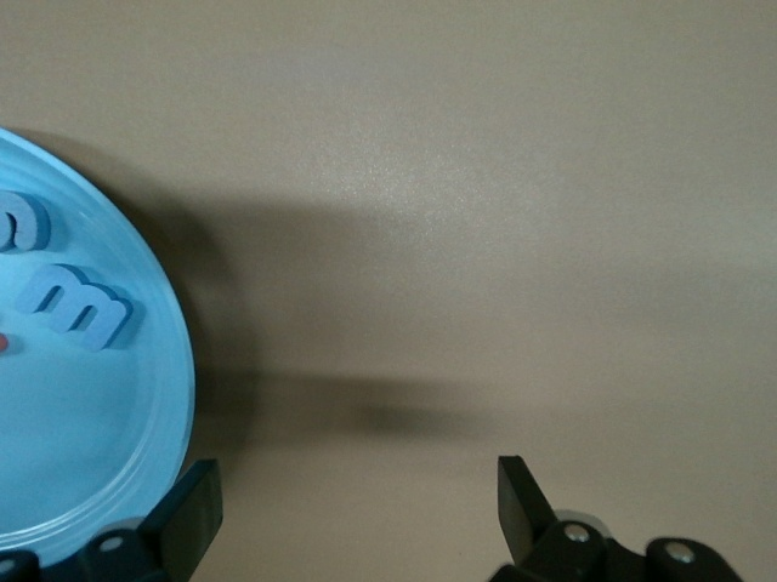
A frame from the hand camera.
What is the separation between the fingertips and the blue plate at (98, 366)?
approx. 11.8 centimeters
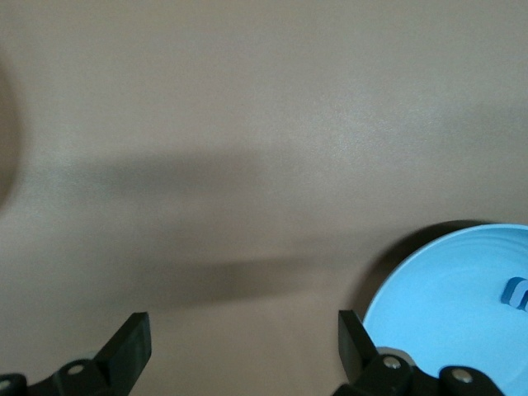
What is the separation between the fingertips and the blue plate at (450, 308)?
approx. 18.2 centimeters
